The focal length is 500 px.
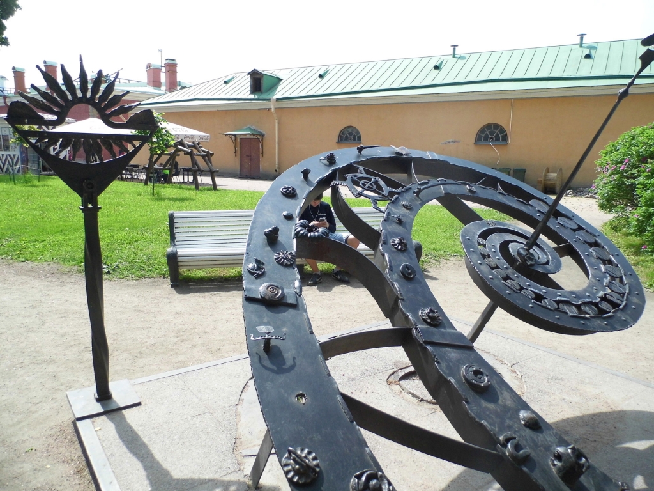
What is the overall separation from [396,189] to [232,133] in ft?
73.9

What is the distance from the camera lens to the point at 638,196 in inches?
367

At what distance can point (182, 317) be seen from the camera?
5445 mm

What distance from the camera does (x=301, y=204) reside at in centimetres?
243

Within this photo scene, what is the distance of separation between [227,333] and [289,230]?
3.06m

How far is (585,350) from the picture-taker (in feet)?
16.4

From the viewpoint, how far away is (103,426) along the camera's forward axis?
3193mm

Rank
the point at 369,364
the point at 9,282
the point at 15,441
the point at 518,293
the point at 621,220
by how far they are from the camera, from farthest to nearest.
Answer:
the point at 621,220 > the point at 9,282 > the point at 369,364 > the point at 15,441 > the point at 518,293

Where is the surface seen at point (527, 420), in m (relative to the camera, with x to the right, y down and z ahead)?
(0.70, 0.61, 1.76)

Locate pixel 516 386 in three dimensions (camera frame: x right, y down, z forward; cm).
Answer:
(147, 109, 392)

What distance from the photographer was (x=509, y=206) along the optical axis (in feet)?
9.70

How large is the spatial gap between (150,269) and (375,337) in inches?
224

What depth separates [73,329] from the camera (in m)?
4.97

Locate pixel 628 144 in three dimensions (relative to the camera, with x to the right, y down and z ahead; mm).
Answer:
(5679, -1897, 9516)

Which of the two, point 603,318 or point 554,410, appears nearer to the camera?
point 603,318

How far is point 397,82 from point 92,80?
19.9 meters

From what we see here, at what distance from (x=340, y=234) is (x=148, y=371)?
3309 mm

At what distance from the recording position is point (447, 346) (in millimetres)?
1968

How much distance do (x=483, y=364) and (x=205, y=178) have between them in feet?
76.6

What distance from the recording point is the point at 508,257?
2520 millimetres

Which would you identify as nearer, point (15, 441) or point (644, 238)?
point (15, 441)

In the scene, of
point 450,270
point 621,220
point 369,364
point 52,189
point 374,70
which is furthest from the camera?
point 374,70

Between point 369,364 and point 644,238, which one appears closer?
point 369,364
